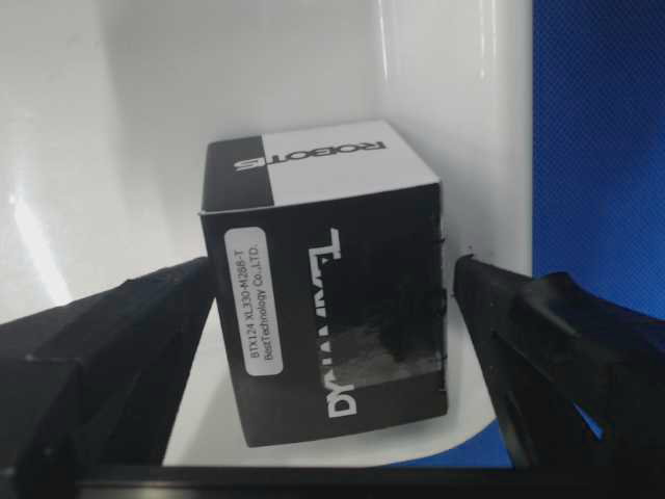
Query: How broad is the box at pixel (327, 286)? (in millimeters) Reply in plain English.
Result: The breadth of the box at pixel (327, 286) is about 45 mm.
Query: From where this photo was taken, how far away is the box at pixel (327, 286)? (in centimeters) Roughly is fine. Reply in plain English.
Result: Seen from the camera, the box at pixel (327, 286) lies at a depth of 13 cm.
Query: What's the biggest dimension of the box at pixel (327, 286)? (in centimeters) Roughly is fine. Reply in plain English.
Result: The longest measurement of the box at pixel (327, 286) is around 8 cm.
